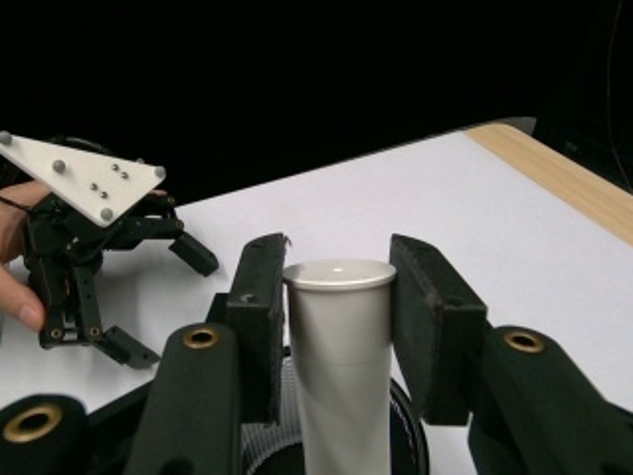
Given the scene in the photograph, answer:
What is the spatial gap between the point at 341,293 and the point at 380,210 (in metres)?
0.332

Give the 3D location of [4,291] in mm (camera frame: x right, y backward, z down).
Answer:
(-190, -251, 33)

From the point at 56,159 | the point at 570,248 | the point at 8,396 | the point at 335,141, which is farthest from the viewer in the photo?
the point at 335,141

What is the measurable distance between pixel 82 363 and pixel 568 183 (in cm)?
47.3

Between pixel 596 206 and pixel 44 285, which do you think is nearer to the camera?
pixel 44 285

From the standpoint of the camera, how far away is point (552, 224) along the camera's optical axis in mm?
395

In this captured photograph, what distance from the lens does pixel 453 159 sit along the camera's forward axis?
47.8cm

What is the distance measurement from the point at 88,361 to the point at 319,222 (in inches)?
8.78

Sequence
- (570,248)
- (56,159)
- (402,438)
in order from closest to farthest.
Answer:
1. (402,438)
2. (56,159)
3. (570,248)

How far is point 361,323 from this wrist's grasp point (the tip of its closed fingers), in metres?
0.025

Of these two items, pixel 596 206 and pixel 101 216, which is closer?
pixel 101 216

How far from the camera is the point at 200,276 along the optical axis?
1.187 ft

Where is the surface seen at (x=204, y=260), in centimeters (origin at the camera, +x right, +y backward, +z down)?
(-9.2, -35.0, 1.9)

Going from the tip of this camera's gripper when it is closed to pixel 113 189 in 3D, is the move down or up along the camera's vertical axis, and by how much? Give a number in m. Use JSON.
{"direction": "up", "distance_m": 0.035}

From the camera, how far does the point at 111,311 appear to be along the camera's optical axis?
33.6 cm

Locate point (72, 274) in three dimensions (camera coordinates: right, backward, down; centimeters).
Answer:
(-16.0, -27.3, 2.4)

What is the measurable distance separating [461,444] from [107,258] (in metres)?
0.318

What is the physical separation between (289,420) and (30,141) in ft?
0.695

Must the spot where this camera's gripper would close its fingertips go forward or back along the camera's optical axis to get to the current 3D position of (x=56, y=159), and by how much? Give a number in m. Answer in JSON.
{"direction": "forward", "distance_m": 0.118}

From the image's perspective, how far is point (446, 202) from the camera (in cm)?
42.1

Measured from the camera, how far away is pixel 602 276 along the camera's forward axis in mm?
348

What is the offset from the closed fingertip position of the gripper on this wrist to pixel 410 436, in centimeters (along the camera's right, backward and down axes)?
(3.4, -5.8, 7.2)

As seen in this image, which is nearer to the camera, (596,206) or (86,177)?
(86,177)

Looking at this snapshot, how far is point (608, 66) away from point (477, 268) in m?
1.372

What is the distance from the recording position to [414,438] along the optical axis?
0.168m

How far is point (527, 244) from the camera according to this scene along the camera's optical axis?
377 mm

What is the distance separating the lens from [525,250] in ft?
1.220
